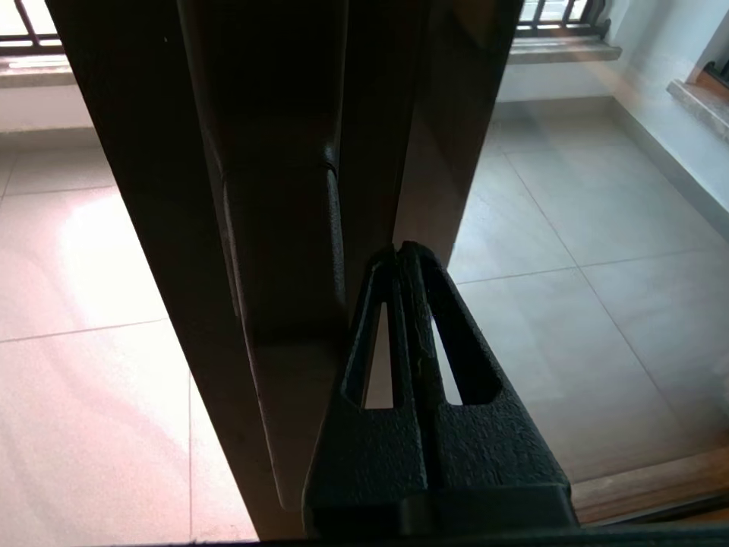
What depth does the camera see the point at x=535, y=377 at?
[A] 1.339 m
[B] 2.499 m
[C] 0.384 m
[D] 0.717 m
A
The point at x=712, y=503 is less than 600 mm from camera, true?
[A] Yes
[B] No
B
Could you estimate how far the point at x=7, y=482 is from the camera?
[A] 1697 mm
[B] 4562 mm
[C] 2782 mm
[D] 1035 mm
D
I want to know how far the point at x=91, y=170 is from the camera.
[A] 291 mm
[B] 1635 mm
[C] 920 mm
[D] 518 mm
B
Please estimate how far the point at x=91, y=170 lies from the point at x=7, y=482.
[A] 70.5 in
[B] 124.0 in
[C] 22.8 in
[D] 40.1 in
D
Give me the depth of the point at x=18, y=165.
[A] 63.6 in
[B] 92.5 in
A
